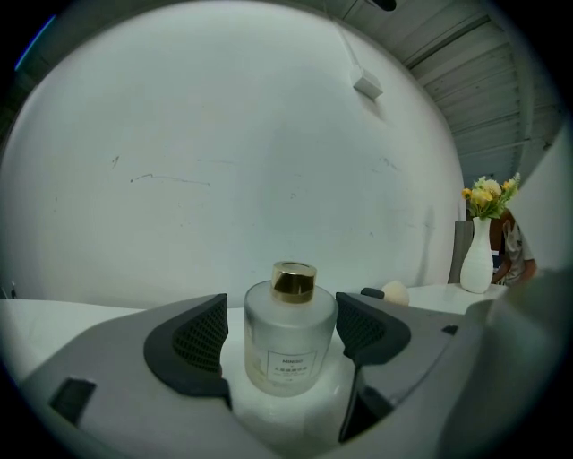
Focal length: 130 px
what is distance of pixel (189, 313) to the camera
I need it in m. Tell me briefly. Around 0.061 m.
Which has more distance from the camera: pixel (358, 229) or pixel (242, 178)? Answer in a sentence. My answer is pixel (358, 229).
How far off is pixel (377, 236) from whoever took this picture? I need it in m. Tell me briefly. 0.268 m from the camera.
So how far away from us is pixel (196, 144) in this picture? I need it in m. Tell me briefly. Around 0.159 m.
Quick sanity check: pixel (345, 200) more than 0.1 m out from the camera? yes
